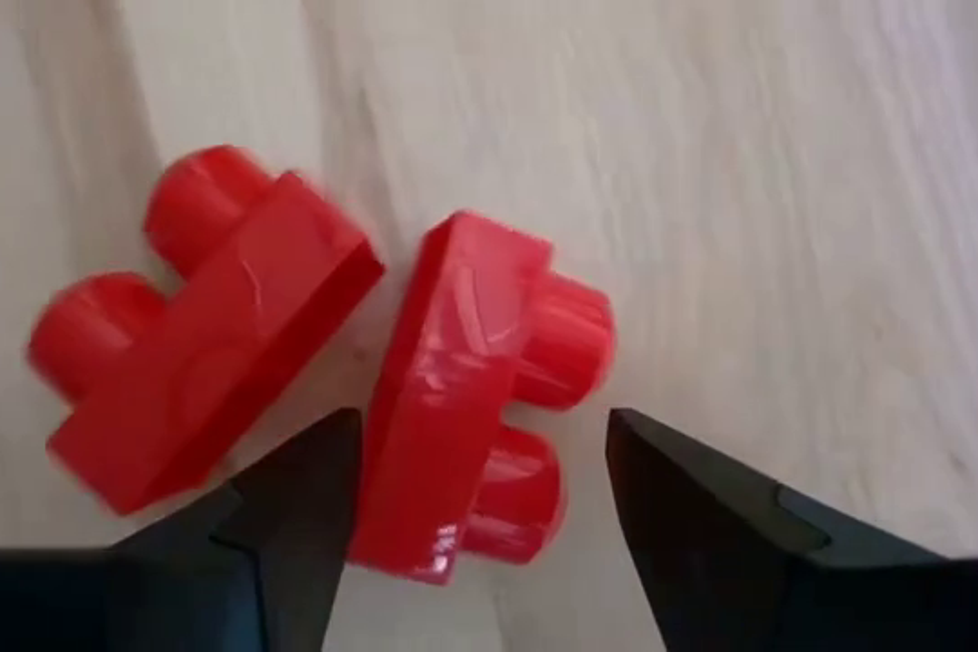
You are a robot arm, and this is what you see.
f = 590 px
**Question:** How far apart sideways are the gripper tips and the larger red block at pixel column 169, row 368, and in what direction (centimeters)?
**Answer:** left: 5.4 cm

